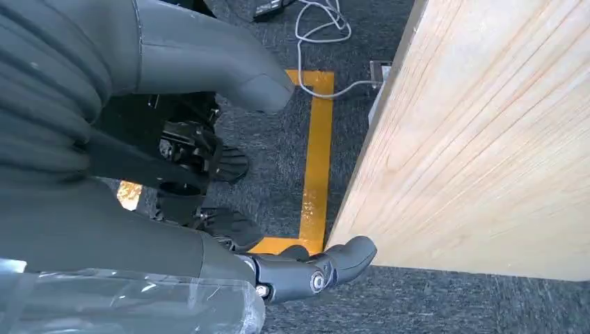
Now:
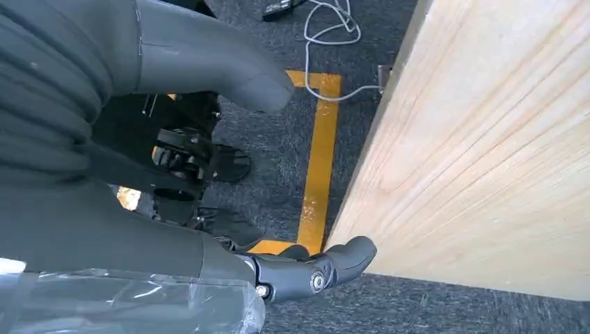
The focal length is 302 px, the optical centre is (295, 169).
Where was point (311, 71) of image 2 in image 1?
[304, 69]
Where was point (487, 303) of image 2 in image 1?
[489, 288]
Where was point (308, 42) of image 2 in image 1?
[300, 40]
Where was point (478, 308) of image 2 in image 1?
[480, 294]
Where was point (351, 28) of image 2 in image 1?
[341, 26]
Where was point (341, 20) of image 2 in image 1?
[332, 18]
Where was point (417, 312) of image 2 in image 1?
[421, 301]
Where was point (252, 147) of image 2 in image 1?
[249, 146]
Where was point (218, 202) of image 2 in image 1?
[217, 202]
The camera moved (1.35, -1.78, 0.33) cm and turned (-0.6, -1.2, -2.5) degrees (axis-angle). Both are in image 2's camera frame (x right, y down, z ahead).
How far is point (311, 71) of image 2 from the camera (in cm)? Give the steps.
Match in image 1: (304, 69)
Lens distortion: small
With the camera's turn undone = (304, 69) rotated by (0.6, 1.2, 2.5) degrees = (315, 66)
Parallax in y = 66 - 71 = -5 px, too small to triangulate
Depth by eye: about 100.8 cm
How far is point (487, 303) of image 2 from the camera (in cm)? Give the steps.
Match in image 1: (489, 288)
Lens distortion: small
With the camera's turn undone = (489, 288) rotated by (0.6, 1.2, 2.5) degrees = (492, 295)
Parallax in y = 295 - 303 = -8 px, too small to triangulate
Depth by eye: about 69.6 cm
